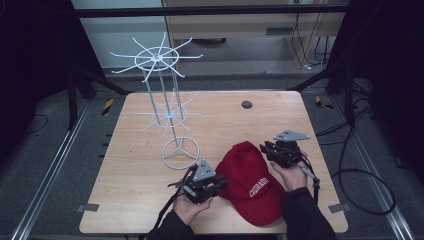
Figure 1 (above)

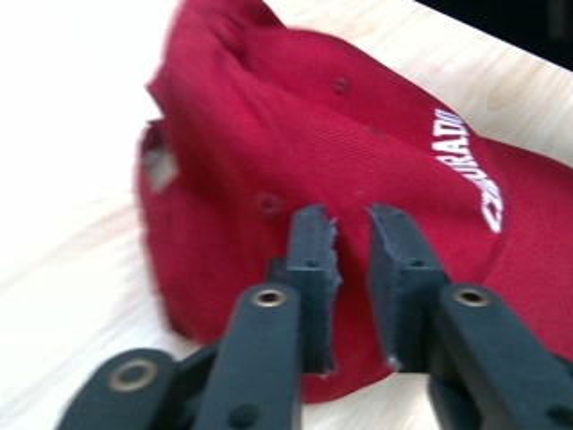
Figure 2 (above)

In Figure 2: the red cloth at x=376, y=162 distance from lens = 13.6 centimeters
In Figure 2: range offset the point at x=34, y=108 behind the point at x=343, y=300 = 14.0 centimeters
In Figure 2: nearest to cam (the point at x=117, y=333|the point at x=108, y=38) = the point at x=117, y=333
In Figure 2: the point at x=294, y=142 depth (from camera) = 12.9 centimeters
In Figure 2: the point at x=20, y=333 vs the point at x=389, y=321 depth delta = 9.3 centimeters
